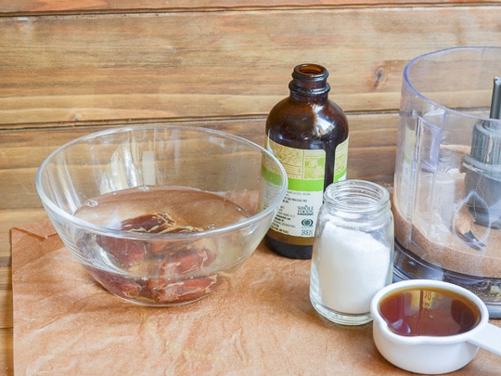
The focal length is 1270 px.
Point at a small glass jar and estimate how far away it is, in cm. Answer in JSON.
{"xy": [352, 251], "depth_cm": 71.4}
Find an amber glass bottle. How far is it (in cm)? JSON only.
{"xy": [306, 157], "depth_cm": 75.8}
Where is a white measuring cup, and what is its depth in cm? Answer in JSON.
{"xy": [472, 341], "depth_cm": 68.3}
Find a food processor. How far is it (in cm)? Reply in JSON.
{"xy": [496, 177], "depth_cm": 74.7}
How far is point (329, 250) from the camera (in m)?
0.718
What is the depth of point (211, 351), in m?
0.705
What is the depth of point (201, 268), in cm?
73.0
